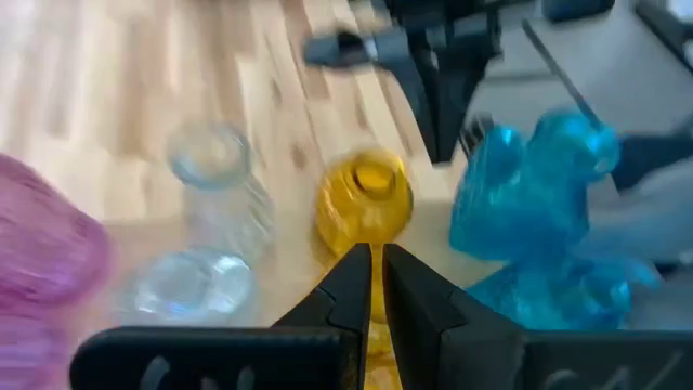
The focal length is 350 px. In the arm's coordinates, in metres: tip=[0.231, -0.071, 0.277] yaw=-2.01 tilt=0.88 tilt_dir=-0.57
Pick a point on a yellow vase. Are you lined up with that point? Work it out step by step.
Yellow vase: at (364, 193)
Going straight down, the gripper lands at: (316, 357)
Offset right in the image ≈ 0.008 m
Offset up in the image ≈ 0.060 m
Image right, in the arm's axes = (cos(yaw), sin(yaw)) = (cos(-2.01), sin(-2.01)) = (-0.425, -0.905)
Image up, in the arm's axes = (-sin(yaw), cos(yaw)) = (0.905, -0.425)
Move = offset right × image right + offset up × image up = 0.008 × (-0.425, -0.905) + 0.060 × (0.905, -0.425) = (0.051, -0.033) m
Goal = tip + move = (0.231, -0.071) + (0.051, -0.033) = (0.282, -0.104) m
Length of the move = √(0.051² + (-0.033)²) = 0.061 m
Lined up (within 0.02 m)? 0.061 ≥ 0.02, so no
